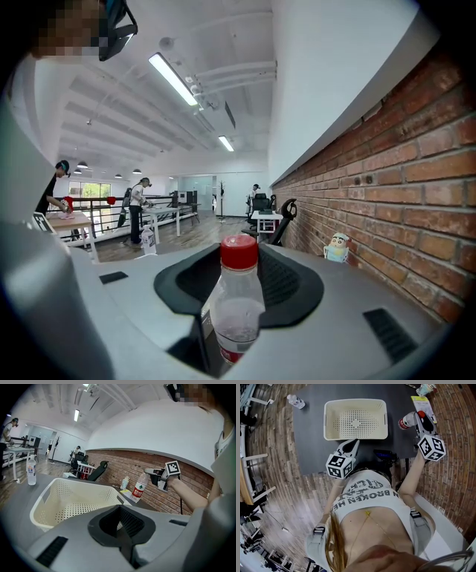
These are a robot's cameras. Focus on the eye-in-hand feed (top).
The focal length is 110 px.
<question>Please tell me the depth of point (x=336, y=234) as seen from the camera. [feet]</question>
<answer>1.2 feet</answer>
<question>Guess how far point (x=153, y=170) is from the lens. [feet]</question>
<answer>16.2 feet</answer>
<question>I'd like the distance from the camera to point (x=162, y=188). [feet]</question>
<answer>15.9 feet</answer>
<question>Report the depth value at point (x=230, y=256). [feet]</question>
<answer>0.3 feet</answer>
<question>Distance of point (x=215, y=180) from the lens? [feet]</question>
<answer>17.8 feet</answer>
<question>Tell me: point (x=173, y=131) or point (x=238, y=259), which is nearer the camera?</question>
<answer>Point (x=238, y=259)</answer>
